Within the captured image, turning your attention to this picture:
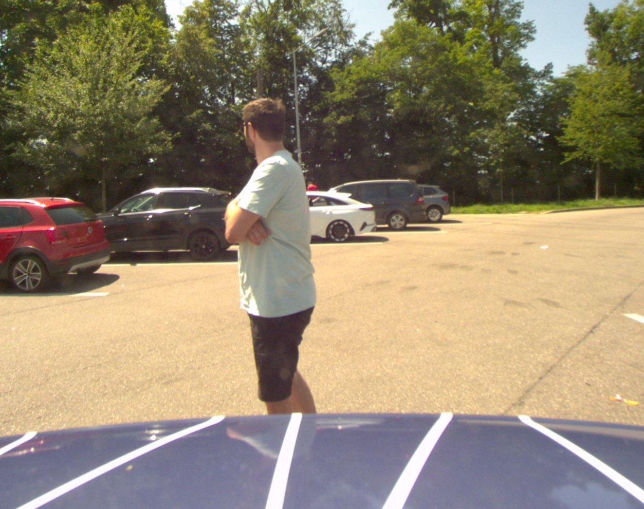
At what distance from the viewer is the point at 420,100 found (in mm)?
26655

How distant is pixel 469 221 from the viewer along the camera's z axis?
1832 centimetres

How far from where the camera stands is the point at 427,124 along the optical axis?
2890 centimetres

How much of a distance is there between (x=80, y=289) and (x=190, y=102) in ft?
65.3

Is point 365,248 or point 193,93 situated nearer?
point 365,248

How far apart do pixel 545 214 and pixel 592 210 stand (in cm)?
368

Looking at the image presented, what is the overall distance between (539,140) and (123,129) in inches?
1332

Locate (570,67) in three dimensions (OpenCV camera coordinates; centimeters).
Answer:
(2299, -1735, 4029)

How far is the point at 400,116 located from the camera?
29050 mm

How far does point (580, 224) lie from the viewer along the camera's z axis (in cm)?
1658

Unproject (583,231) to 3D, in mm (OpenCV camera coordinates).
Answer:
(8196, -788, 14383)

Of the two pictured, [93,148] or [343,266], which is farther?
[93,148]

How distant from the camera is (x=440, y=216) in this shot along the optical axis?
1745 centimetres

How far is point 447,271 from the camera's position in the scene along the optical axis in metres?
8.53

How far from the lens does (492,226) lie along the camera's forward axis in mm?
16456

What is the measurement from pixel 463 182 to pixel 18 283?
1178 inches

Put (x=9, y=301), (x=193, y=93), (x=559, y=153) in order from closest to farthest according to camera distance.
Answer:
(x=9, y=301), (x=193, y=93), (x=559, y=153)

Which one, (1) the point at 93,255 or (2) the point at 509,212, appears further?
(2) the point at 509,212

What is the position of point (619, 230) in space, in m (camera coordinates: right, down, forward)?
(9.30, -0.81, 14.41)

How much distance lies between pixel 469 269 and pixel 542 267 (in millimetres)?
1352

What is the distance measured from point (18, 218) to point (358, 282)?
5.64 meters

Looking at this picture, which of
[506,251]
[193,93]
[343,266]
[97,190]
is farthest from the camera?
[193,93]

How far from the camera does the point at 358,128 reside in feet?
84.7
